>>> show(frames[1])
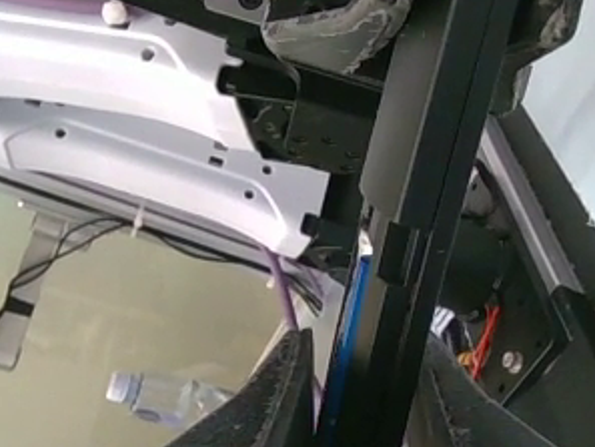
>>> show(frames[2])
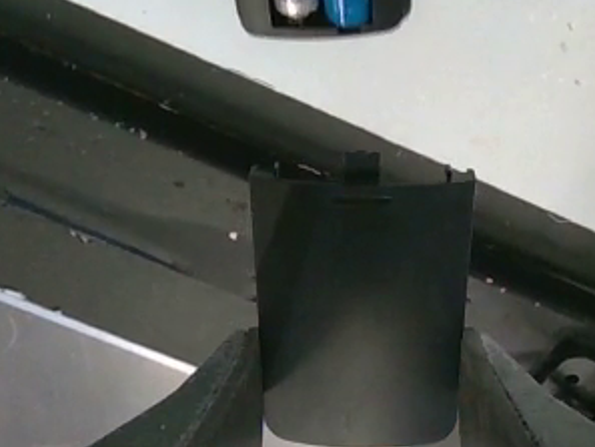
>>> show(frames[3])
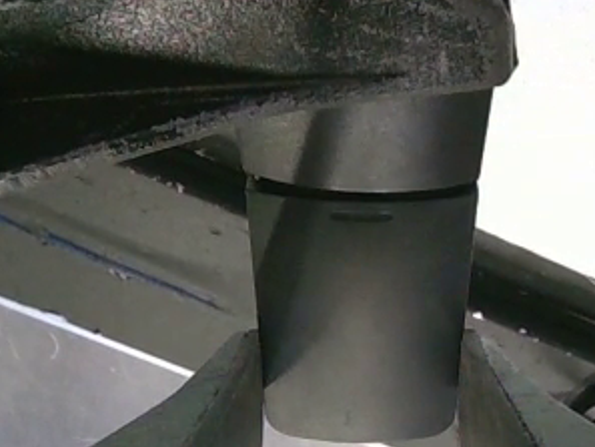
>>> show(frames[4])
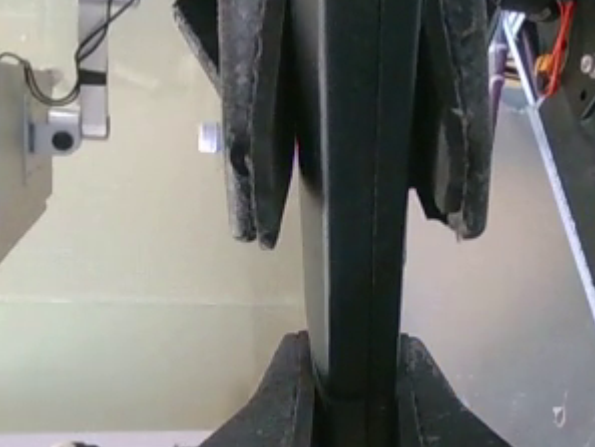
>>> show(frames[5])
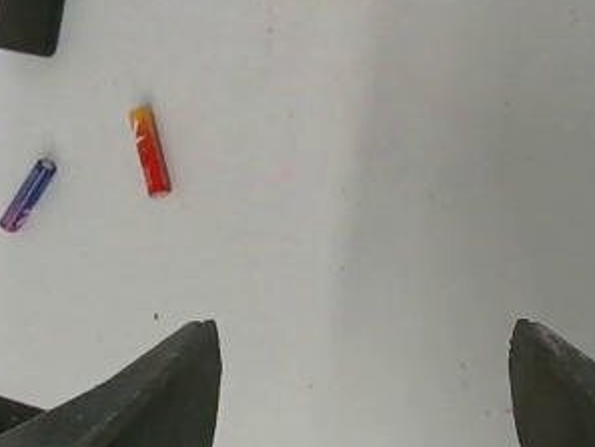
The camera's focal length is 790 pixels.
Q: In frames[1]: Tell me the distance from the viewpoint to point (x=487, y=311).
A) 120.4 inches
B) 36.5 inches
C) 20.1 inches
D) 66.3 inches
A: C) 20.1 inches
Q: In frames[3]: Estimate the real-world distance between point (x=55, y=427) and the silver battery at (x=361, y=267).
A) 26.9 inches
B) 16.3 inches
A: B) 16.3 inches
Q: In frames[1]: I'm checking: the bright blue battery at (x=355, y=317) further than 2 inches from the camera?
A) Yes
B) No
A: A) Yes
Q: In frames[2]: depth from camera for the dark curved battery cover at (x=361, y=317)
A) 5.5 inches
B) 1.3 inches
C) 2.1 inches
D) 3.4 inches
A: A) 5.5 inches
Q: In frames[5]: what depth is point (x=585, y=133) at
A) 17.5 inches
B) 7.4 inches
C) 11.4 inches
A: C) 11.4 inches
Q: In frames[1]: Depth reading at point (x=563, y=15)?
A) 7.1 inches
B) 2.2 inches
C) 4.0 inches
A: C) 4.0 inches
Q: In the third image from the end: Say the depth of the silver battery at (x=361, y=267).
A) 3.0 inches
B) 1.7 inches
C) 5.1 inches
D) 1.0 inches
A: C) 5.1 inches
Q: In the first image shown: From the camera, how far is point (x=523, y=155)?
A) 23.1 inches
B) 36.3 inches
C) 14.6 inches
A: A) 23.1 inches
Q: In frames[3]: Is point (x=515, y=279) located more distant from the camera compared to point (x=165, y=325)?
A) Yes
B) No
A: B) No
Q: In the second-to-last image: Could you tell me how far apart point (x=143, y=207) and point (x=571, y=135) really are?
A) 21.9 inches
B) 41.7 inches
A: B) 41.7 inches
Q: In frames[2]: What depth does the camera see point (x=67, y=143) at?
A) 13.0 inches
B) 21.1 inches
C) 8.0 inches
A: A) 13.0 inches
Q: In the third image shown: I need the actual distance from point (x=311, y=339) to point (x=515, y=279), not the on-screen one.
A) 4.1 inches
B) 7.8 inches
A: B) 7.8 inches
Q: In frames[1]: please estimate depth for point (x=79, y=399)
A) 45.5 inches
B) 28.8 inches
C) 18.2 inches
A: A) 45.5 inches
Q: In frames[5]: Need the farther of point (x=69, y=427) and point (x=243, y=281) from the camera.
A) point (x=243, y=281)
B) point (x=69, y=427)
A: A) point (x=243, y=281)
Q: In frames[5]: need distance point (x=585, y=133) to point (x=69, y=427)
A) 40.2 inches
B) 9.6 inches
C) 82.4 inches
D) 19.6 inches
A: B) 9.6 inches
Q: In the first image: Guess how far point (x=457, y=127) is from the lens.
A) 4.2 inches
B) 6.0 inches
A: A) 4.2 inches
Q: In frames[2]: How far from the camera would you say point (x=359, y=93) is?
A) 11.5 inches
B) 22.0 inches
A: A) 11.5 inches
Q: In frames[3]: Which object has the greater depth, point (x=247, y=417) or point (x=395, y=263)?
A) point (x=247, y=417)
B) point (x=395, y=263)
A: B) point (x=395, y=263)
